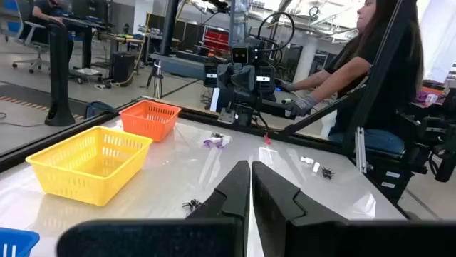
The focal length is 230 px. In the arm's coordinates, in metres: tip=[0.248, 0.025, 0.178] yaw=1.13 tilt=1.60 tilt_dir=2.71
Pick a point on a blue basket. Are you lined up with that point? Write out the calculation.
Blue basket: pixel (21, 238)
Where the gripper would land if lowered straight down: below the picture
Gap right in the picture ≈ -0.163 m
Gap up in the picture ≈ 0.058 m
Picture right, in the arm's axes = (cos(yaw), sin(yaw)) = (cos(1.13), sin(1.13)) = (0.427, 0.904)
Picture up, in the arm's axes = (-sin(yaw), cos(yaw)) = (-0.904, 0.427)
Move = gap right × picture right + gap up × picture up = -0.163 × (0.427, 0.904) + 0.058 × (-0.904, 0.427) = (-0.122, -0.123) m
Goal = tip + move = (0.248, 0.025) + (-0.122, -0.123) = (0.126, -0.098) m
Distance to move = √((-0.122)² + (-0.123)²) = 0.173 m
Lined up (within 0.02 m)? 0.173 ≥ 0.02, so no
